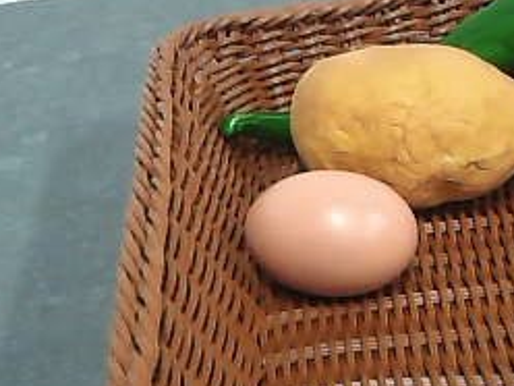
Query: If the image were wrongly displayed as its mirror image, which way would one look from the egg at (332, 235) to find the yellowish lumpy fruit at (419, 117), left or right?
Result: left
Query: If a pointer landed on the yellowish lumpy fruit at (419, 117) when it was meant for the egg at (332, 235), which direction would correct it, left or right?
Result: left
